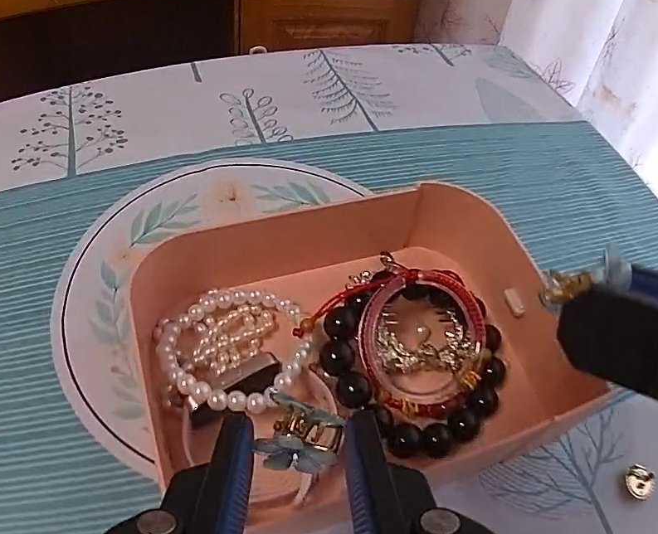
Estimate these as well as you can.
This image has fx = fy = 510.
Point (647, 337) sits 3 inches from the camera.
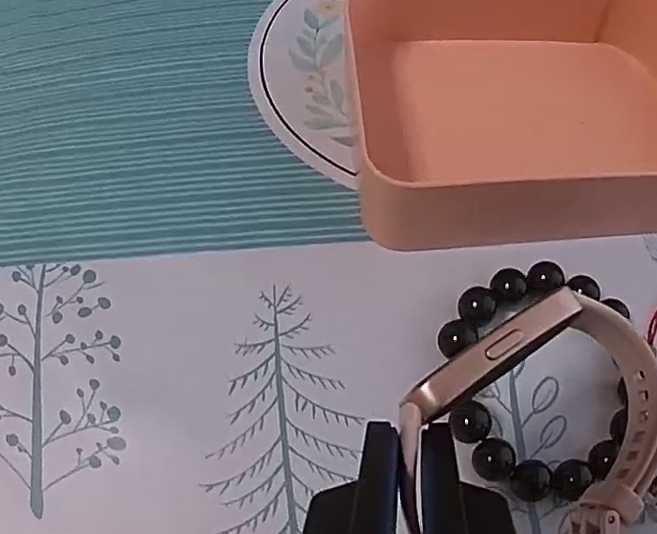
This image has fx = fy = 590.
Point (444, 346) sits 8 inches from the camera.
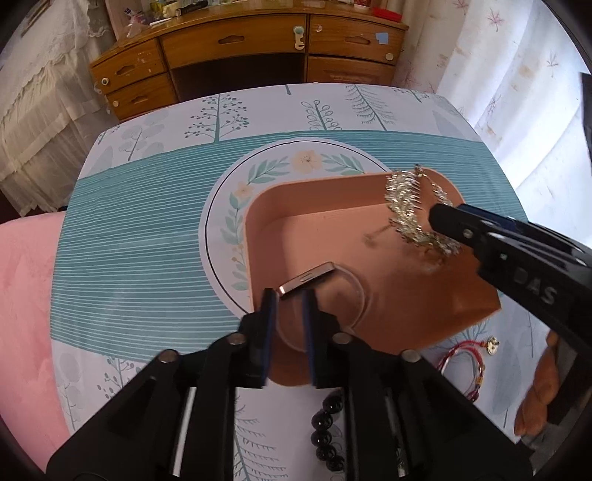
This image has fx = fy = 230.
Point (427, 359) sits 6 inches from the camera.
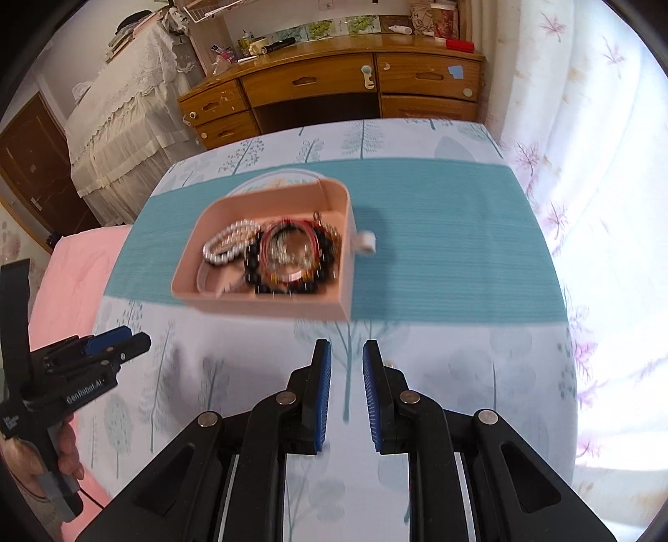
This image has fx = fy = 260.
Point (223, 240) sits 11 inches from the camera.
